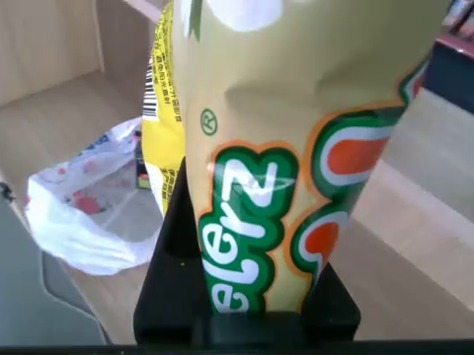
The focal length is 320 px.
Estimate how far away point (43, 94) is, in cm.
74.0
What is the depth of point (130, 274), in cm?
51.6
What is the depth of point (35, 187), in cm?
51.8
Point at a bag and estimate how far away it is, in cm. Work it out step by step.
Position in the image: (94, 216)
Edges: (80, 153), (106, 274)
Apparent size = sqrt((106 - 80)**2 + (274 - 153)**2) = 124 px
True size ~ 22.3 cm
Distance from the camera = focal length * true size / apparent size = 320 * 22.3 / 124 = 57.5 cm
